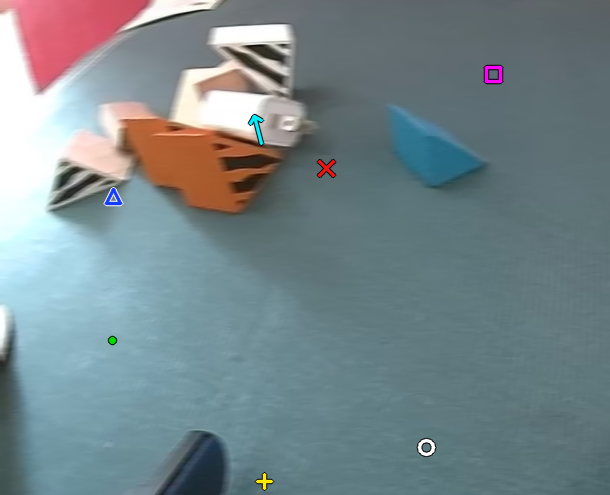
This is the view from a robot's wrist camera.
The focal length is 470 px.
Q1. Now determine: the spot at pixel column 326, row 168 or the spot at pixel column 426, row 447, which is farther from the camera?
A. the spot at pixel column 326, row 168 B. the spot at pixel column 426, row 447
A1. A

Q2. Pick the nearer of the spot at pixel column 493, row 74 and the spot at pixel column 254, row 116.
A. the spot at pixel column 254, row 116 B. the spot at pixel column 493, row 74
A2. A

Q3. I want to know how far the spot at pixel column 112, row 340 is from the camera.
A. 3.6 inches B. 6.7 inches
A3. B

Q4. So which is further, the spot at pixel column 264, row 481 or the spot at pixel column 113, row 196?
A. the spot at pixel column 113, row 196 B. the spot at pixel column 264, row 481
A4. A

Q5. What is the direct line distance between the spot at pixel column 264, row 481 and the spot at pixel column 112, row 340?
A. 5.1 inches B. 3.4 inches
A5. B

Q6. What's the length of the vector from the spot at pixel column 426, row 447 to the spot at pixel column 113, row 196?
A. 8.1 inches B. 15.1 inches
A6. A

